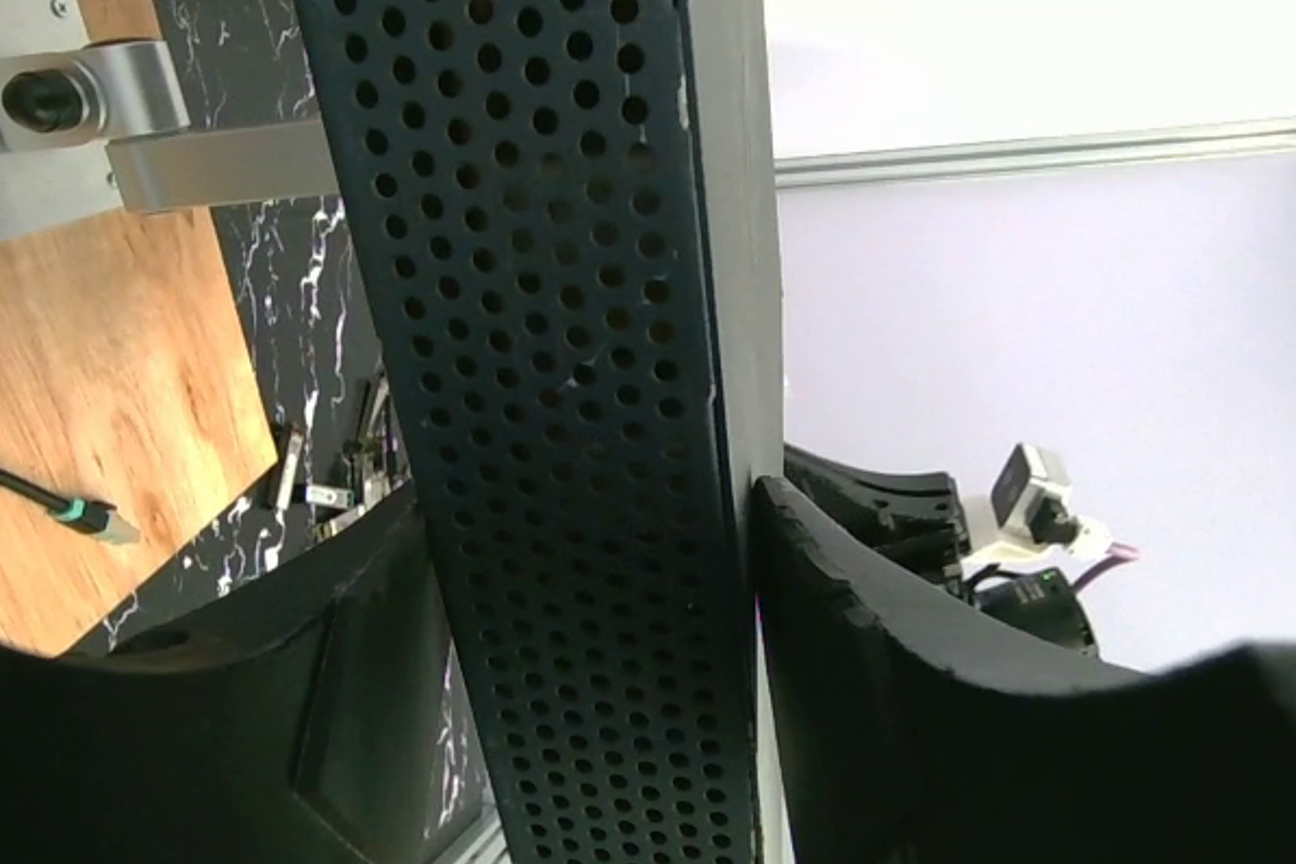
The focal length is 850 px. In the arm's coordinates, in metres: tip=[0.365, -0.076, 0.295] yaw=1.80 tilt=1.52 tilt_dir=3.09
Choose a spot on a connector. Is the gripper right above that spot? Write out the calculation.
Connector: pixel (87, 517)
Spot straight below the gripper: left of the picture
Gap right in the picture ≈ 0.166 m
Gap up in the picture ≈ 0.047 m
Picture right, in the arm's axes = (cos(yaw), sin(yaw)) = (cos(1.80), sin(1.80)) = (-0.227, 0.974)
Picture up, in the arm's axes = (-sin(yaw), cos(yaw)) = (-0.974, -0.227)
Move = gap right · picture right + gap up · picture up = 0.166 · (-0.227, 0.974) + 0.047 · (-0.974, -0.227) = (-0.083, 0.151) m
Goal = tip + move = (0.365, -0.076) + (-0.083, 0.151) = (0.282, 0.075) m
Length of the move = √((-0.083)² + 0.151²) = 0.172 m
Lined up (within 0.02 m)? 0.172 ≥ 0.02, so no
